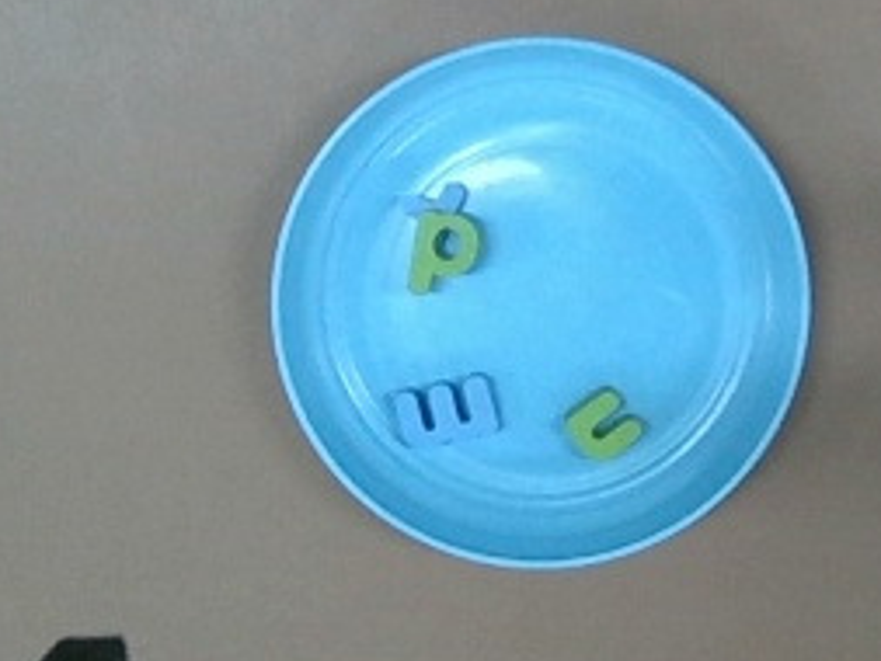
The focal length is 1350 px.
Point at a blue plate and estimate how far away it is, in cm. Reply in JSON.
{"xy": [541, 266], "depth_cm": 52.3}
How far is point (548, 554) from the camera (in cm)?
51.5
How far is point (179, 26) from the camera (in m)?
0.514
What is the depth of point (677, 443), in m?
0.525
